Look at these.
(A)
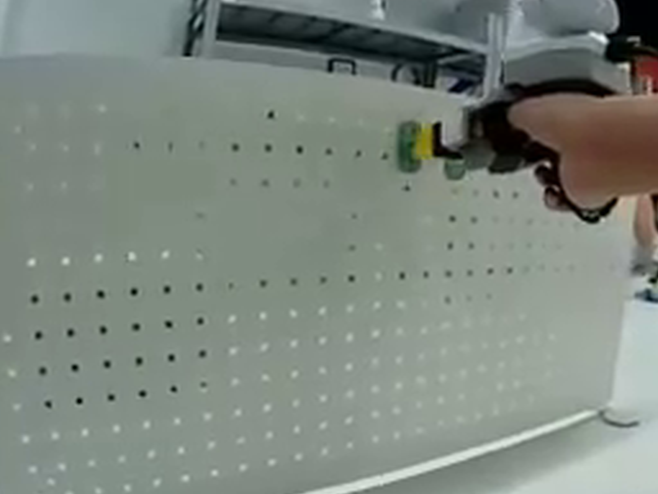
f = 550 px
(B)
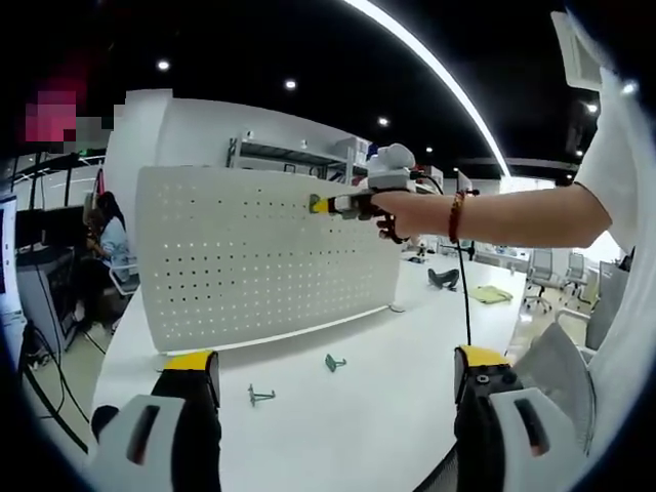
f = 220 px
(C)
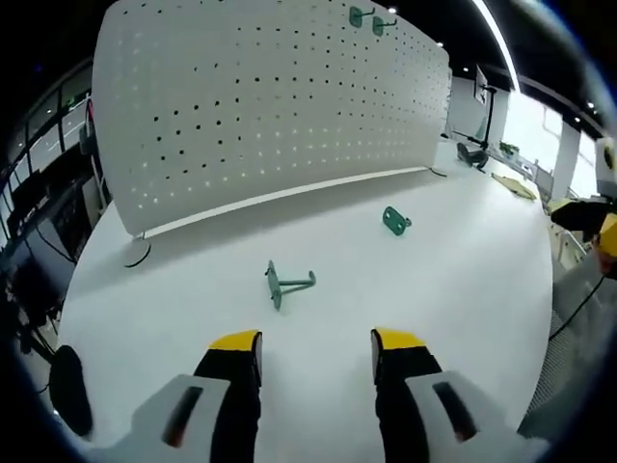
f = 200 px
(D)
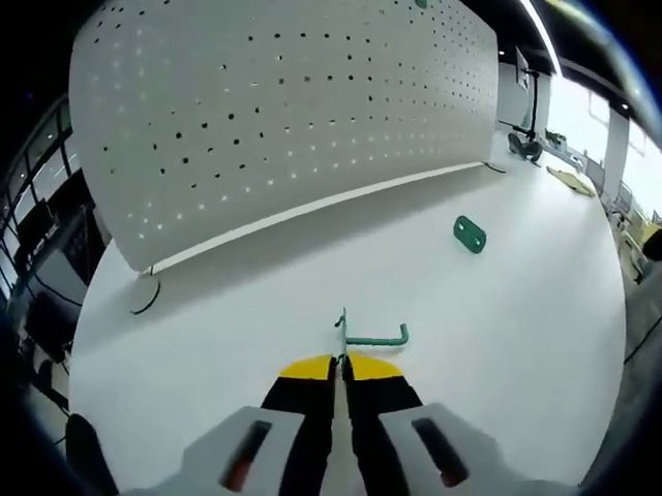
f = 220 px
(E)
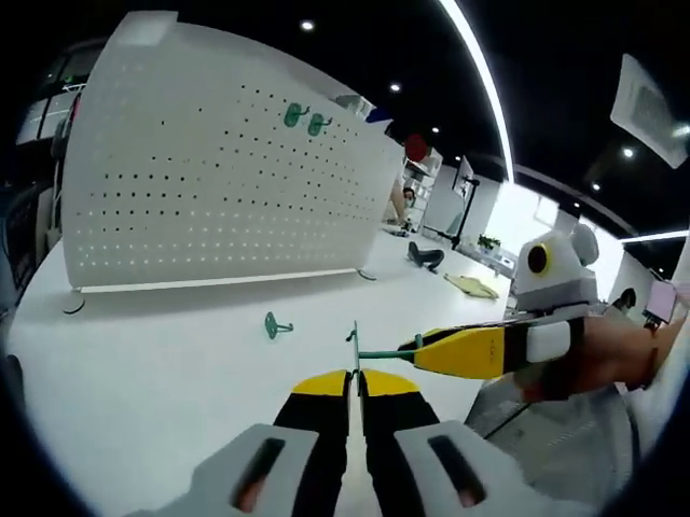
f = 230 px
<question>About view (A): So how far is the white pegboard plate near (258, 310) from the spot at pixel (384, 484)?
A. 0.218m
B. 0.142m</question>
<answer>A</answer>
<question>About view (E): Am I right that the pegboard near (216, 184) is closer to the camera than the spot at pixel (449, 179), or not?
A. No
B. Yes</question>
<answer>B</answer>
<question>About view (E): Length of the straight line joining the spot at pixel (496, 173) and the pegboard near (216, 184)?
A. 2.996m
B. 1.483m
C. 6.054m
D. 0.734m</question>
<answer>C</answer>
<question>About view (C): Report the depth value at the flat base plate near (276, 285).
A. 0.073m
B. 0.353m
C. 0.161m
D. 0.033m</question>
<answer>C</answer>
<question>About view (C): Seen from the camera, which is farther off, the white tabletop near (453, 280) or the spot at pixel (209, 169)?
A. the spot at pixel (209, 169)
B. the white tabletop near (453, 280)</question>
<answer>A</answer>
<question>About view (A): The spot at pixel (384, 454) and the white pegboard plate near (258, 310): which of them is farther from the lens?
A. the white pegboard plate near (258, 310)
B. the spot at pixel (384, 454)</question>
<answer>B</answer>
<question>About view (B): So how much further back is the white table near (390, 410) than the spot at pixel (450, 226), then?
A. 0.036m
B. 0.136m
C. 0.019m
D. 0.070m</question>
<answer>A</answer>
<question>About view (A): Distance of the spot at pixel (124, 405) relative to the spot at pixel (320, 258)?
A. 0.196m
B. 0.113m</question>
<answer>A</answer>
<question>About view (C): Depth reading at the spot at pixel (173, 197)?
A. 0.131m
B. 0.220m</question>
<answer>B</answer>
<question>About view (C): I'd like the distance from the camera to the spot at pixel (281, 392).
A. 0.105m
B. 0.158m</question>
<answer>A</answer>
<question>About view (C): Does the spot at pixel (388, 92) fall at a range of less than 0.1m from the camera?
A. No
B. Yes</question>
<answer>A</answer>
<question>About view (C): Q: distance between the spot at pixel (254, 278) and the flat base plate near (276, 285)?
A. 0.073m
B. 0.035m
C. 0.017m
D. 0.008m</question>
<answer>B</answer>
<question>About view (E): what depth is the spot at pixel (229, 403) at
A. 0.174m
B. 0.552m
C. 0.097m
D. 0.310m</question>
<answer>A</answer>
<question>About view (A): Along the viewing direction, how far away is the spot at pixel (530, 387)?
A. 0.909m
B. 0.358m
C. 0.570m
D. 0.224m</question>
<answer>C</answer>
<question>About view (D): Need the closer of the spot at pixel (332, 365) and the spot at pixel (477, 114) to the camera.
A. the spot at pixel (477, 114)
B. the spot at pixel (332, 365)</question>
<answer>B</answer>
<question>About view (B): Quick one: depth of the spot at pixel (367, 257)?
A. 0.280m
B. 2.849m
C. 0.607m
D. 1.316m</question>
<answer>C</answer>
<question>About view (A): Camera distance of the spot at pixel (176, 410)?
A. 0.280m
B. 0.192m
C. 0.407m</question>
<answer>C</answer>
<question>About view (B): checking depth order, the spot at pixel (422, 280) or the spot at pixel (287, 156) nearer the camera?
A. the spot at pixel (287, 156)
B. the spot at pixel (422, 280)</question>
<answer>B</answer>
